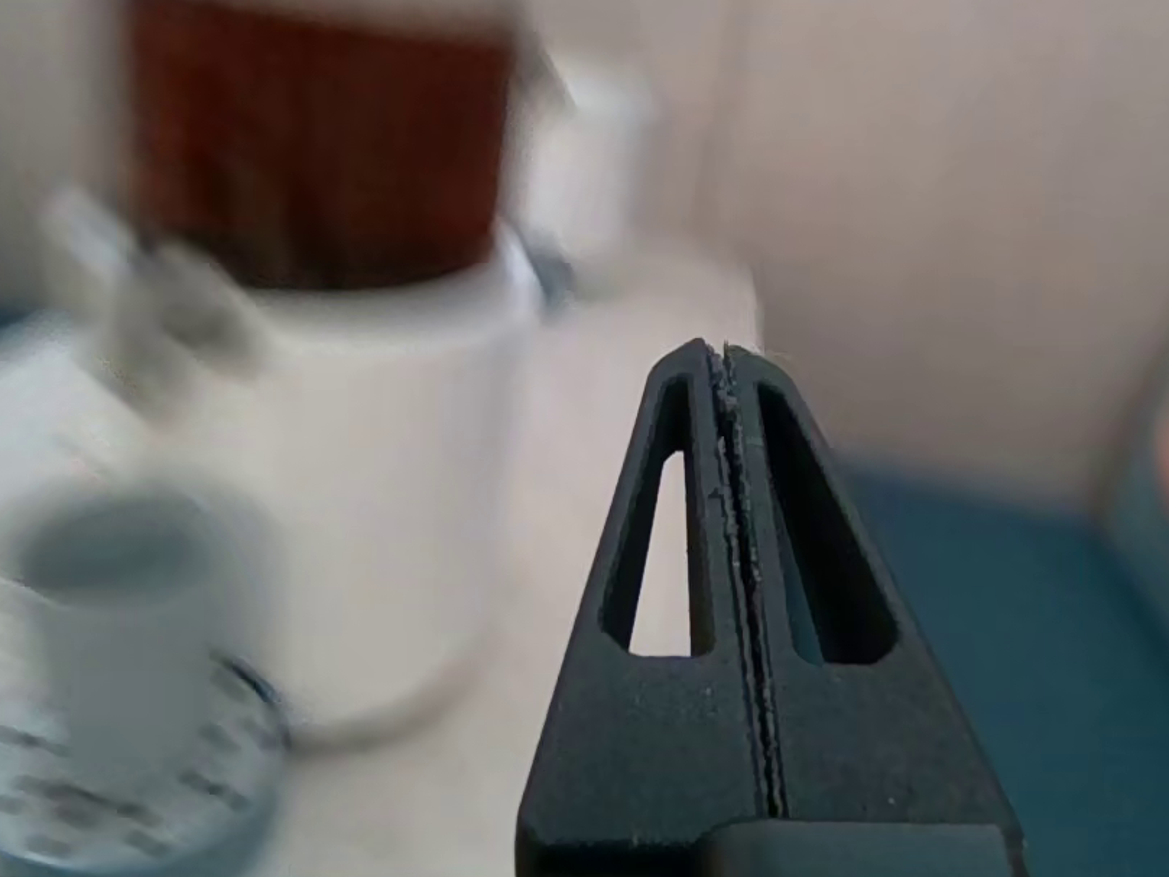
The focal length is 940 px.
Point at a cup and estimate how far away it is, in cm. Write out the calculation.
Location: (122, 569)
Endpoints: (95, 488), (183, 757)
Apparent size = √((183 - 95)² + (757 - 488)²) = 283 px
Real size ≈ 11.4 cm
Depth = focal length × real size / apparent size = 940 × 11.4 / 283 = 37.9 cm
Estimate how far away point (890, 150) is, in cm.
121.4
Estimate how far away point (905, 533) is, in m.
1.269
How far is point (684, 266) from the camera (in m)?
1.195
